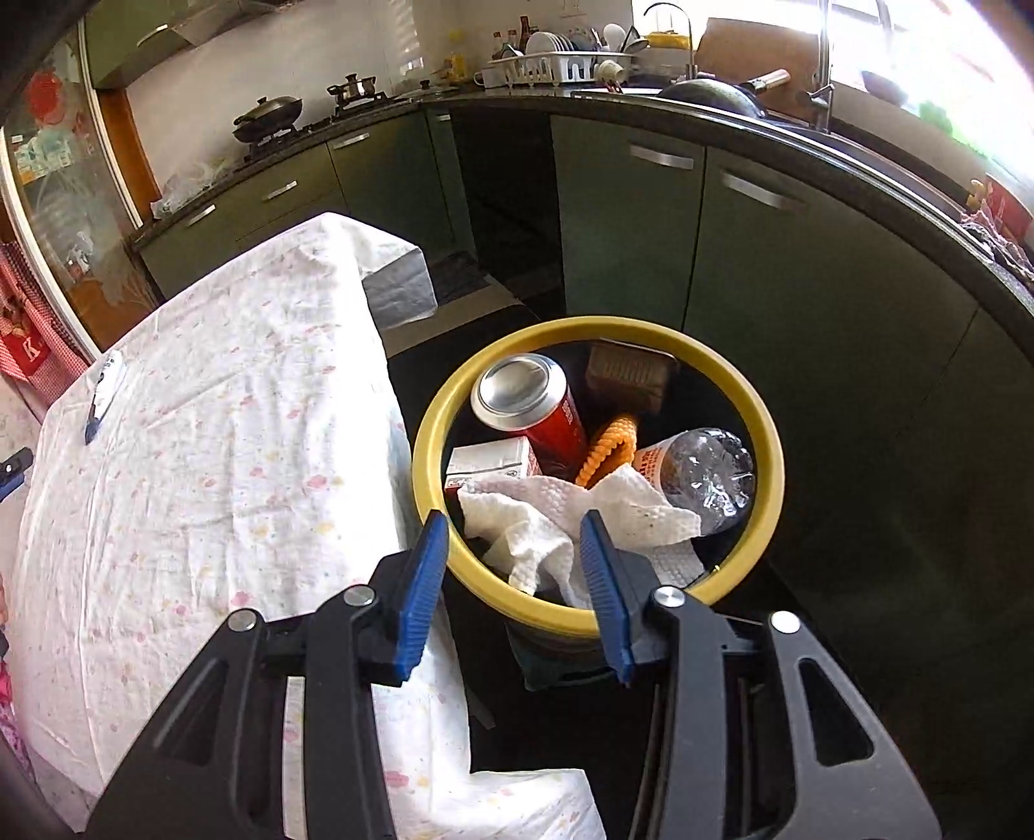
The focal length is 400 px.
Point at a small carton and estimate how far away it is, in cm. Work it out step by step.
Position in the image: (490, 462)
Endpoints: (447, 470), (532, 454)
Span in the image = √((532 − 447)² + (470 − 454)²) = 86 px
True span ≈ 5.6 cm
Depth = focal length × true span / span in the image = 400 × 5.6 / 86 = 26.0 cm
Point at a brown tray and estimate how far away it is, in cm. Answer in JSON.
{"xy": [630, 378], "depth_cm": 25.9}
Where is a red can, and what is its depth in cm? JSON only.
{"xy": [530, 413], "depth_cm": 24.7}
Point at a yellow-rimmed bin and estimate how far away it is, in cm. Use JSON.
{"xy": [772, 466], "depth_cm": 19.9}
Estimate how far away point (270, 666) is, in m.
0.059
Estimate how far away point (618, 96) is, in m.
0.511
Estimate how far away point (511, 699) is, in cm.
65.8
